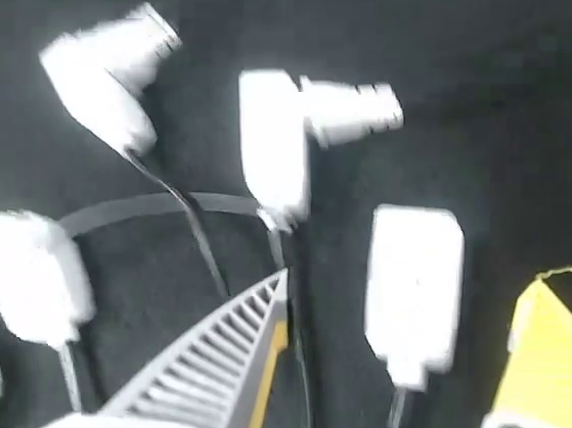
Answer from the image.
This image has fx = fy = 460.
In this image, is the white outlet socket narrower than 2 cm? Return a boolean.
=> False
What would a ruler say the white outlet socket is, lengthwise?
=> Approximately 6.7 cm
